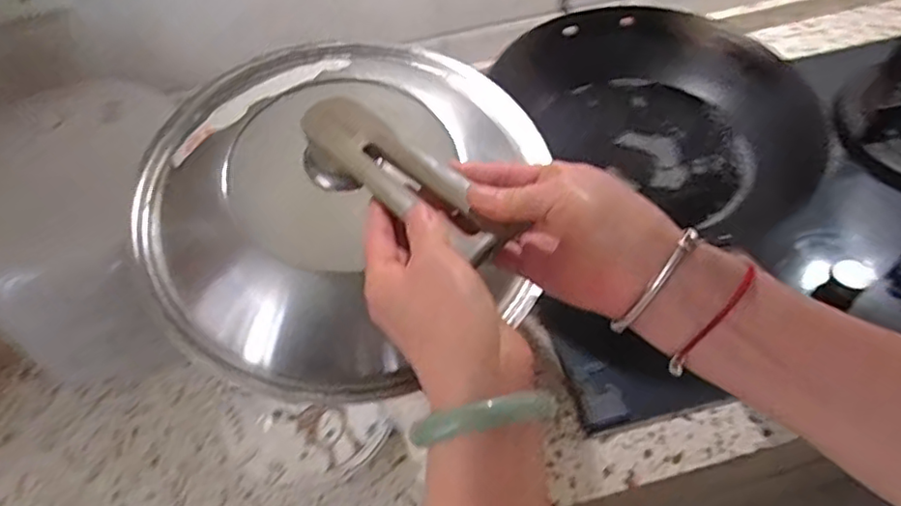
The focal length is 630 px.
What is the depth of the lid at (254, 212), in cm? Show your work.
Edges: (143, 159), (551, 159)
True size ≈ 31.0 cm
Apparent size = 551 - 143 = 408 px
Depth = focal length * true size / apparent size = 630 * 31.0 / 408 = 47.9 cm
